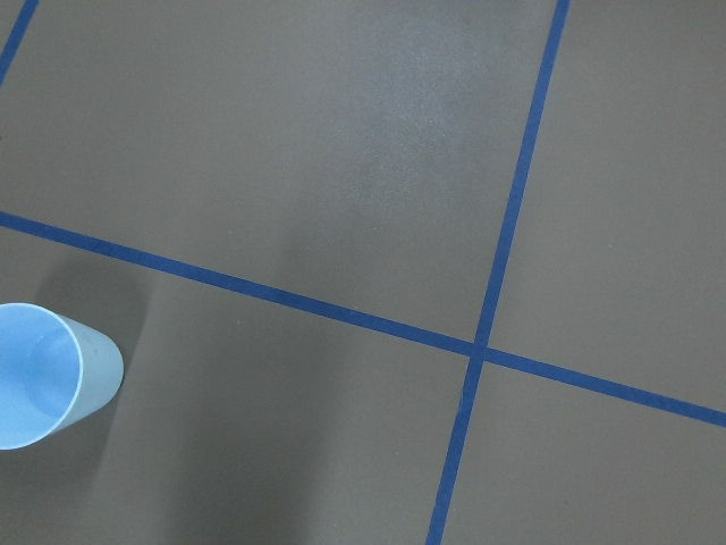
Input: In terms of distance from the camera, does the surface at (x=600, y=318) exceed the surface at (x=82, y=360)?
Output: Yes
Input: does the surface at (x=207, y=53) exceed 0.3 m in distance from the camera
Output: Yes
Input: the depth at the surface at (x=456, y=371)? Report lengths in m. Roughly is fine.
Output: 0.38 m
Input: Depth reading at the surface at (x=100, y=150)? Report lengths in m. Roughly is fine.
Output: 0.39 m
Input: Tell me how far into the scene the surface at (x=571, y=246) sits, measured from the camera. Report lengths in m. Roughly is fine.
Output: 0.40 m
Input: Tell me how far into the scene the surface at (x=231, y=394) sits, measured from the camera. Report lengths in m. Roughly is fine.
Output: 0.37 m
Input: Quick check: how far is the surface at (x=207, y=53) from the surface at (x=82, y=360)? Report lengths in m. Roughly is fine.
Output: 0.25 m
